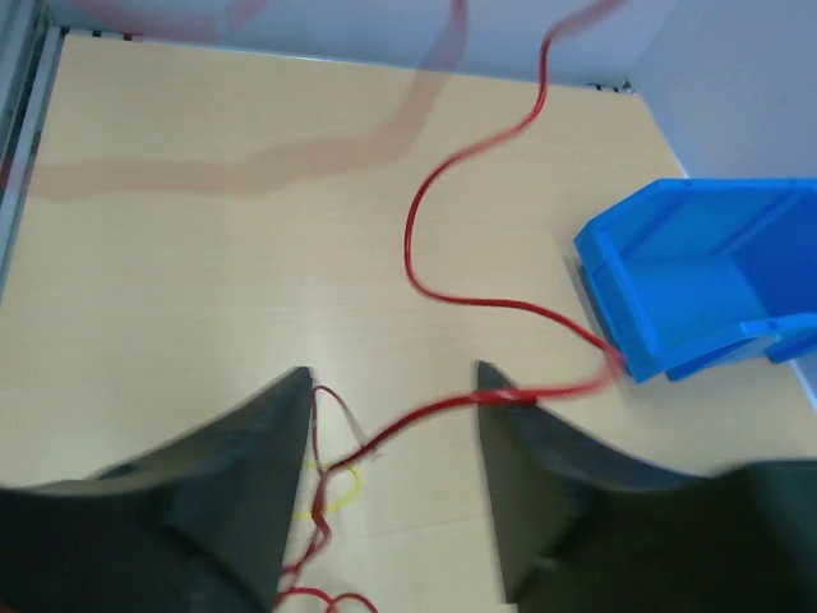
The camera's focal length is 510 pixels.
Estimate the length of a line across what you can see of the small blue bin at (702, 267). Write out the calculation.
Real size ~ 16.7 cm
Edges: (695, 180), (695, 372)
Size in pixels = 372 - 180 = 192 px
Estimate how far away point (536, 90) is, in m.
0.650
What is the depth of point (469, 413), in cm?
40.3
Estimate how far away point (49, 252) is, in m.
0.386
